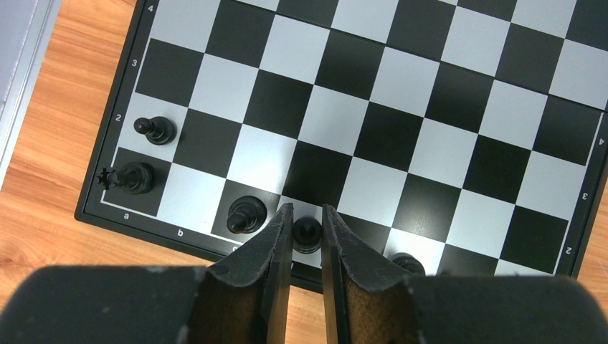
**Which sits nearest the claw tips: the black pawn or the board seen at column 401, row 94?
A) the black pawn
B) the board**
A

